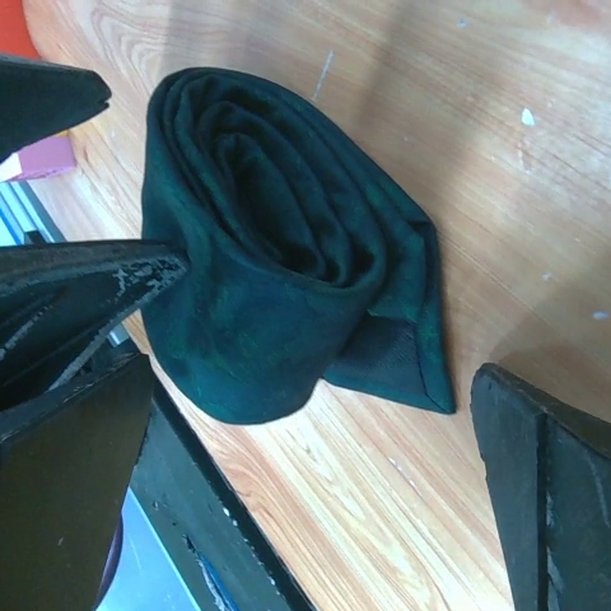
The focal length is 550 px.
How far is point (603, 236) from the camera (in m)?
0.118
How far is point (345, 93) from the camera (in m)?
0.162
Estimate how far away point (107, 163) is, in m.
0.303
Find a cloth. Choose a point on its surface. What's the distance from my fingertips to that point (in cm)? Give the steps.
Where the fingertips would meet: at (308, 368), depth ≈ 14.9 cm
Cloth: at (303, 302), depth ≈ 13.6 cm
Ahead = object depth − fingertip depth = 13.6 − 14.9 = -1.3 cm
Right of the fingertips ≈ -0.1 cm
Down from the fingertips ≈ -1.8 cm
Total distance = √(ahead² + right² + down²) = √((-1.3)² + (-0.1)² + (-1.8)²) = 2.2 cm
